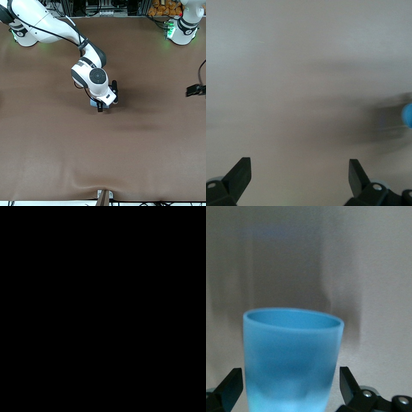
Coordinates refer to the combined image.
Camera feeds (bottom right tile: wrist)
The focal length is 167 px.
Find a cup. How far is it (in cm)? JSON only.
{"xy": [293, 352], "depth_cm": 11.0}
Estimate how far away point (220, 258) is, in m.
0.167
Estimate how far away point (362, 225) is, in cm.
15.4
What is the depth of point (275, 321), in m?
0.155
